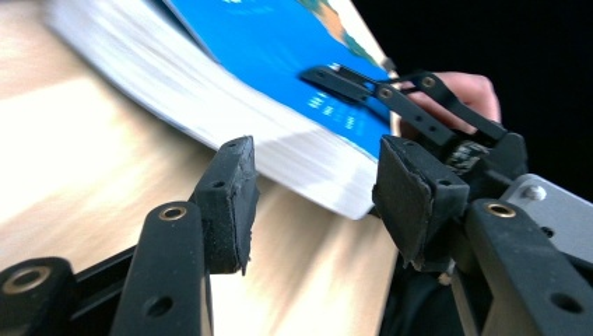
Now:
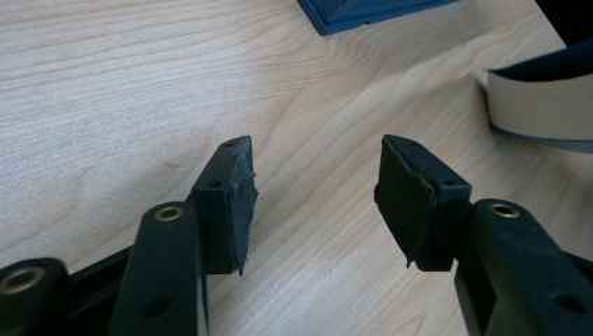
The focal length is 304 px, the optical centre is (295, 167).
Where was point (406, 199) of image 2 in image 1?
on the gripper
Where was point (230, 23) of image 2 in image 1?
out of view
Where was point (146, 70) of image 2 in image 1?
out of view
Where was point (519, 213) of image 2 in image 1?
on the gripper
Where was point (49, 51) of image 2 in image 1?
out of view
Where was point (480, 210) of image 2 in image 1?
on the gripper
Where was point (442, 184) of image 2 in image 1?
on the gripper
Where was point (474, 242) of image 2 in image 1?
on the gripper
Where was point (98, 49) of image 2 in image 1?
out of view
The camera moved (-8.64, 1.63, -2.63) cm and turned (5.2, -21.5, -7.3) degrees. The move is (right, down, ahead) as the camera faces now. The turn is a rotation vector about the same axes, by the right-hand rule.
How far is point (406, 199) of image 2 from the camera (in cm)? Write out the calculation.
Same point in image 1: it moves with the camera, so can't triangulate
Depth ≈ 8.7 cm
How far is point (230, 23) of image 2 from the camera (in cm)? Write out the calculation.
Same point in image 1: out of view, so can't triangulate
Depth ≈ 16.1 cm
